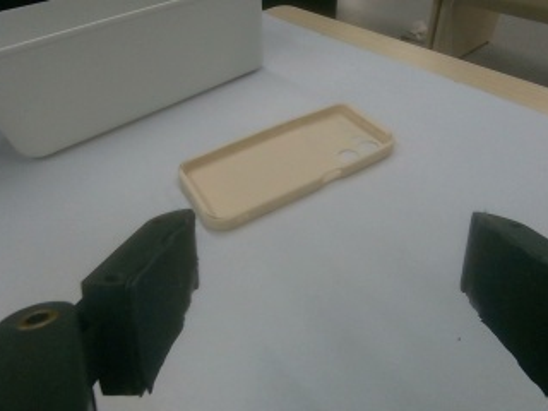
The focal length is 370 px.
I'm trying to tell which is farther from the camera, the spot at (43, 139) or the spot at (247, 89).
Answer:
spot at (247, 89)
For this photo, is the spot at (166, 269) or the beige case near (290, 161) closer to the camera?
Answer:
spot at (166, 269)
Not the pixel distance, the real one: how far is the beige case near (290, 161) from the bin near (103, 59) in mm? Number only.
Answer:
180
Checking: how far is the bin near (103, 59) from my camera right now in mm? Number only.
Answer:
321
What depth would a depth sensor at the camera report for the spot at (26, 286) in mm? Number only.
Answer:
244
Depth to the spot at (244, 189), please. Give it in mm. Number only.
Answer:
289
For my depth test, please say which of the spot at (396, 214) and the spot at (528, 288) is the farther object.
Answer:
spot at (396, 214)
